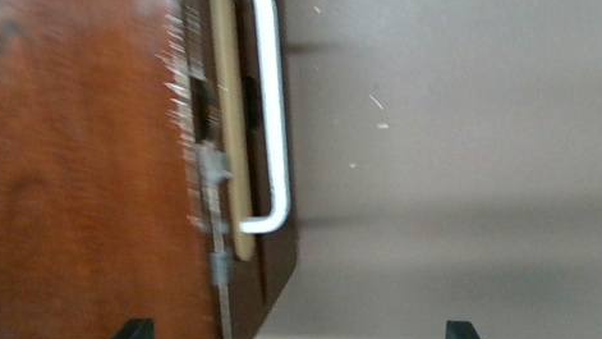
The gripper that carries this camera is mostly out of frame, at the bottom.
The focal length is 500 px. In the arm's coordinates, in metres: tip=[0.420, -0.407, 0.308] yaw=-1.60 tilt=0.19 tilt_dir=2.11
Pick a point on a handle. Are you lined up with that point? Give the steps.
Handle: pixel (271, 100)
Spot straight below the gripper: (373, 148)
Error right in the image ≈ -0.052 m
Error up in the image ≈ 0.062 m
Image right, in the arm's axes = (cos(yaw), sin(yaw)) = (cos(-1.60), sin(-1.60)) = (-0.029, -1.000)
Image up, in the arm's axes = (-sin(yaw), cos(yaw)) = (1.000, -0.029)
Move = error right · image right + error up · image up = -0.052 · (-0.029, -1.000) + 0.062 · (1.000, -0.029) = (0.064, 0.050) m
Goal = tip + move = (0.420, -0.407) + (0.064, 0.050) = (0.484, -0.357) m
Distance to move = √(0.064² + 0.050²) = 0.081 m
Lined up (within 0.02 m)? 0.081 ≥ 0.02, so no
